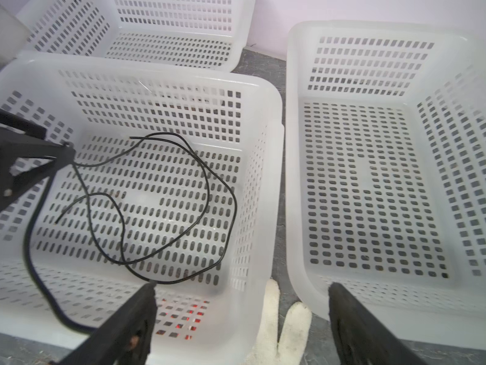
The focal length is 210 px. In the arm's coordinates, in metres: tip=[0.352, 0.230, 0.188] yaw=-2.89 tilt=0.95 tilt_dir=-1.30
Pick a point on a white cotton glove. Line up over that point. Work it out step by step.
White cotton glove: pixel (272, 355)
Going straight down, the gripper lands at: (242, 294)
Gap right in the picture ≈ 0.029 m
Gap up in the picture ≈ -0.054 m
Picture right, in the arm's axes = (cos(yaw), sin(yaw)) = (cos(-2.89), sin(-2.89)) = (-0.969, -0.249)
Picture up, in the arm's axes = (-sin(yaw), cos(yaw)) = (0.249, -0.969)
Move = gap right · picture right + gap up · picture up = 0.029 · (-0.969, -0.249) + (-0.054) · (0.249, -0.969) = (-0.042, 0.045) m
Goal = tip + move = (0.352, 0.230) + (-0.042, 0.045) = (0.310, 0.275) m
Distance to move = √((-0.042)² + 0.045²) = 0.062 m
Lined up before the move (within 0.02 m)? 0.062 ≥ 0.02, so no
